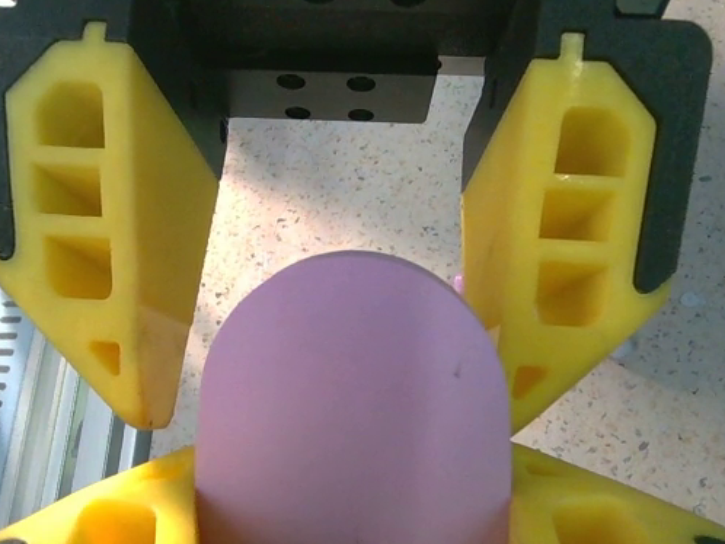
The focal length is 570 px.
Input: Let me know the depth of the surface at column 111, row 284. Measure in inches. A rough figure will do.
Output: It's 4 in away.
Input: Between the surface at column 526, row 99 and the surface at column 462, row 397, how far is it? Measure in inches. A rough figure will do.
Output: Straight line: 2 in.
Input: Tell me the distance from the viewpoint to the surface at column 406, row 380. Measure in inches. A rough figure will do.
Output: The depth is 3 in.
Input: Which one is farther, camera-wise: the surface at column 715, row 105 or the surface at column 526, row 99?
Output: The surface at column 715, row 105 is deeper.
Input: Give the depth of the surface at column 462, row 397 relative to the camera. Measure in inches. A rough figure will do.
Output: 3 in from the camera.
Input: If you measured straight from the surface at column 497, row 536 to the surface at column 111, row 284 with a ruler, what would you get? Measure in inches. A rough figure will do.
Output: They're about 3 in apart.
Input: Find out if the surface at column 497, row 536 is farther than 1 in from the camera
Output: Yes
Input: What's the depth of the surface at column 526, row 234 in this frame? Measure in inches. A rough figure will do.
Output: It's roughly 3 in from the lens.
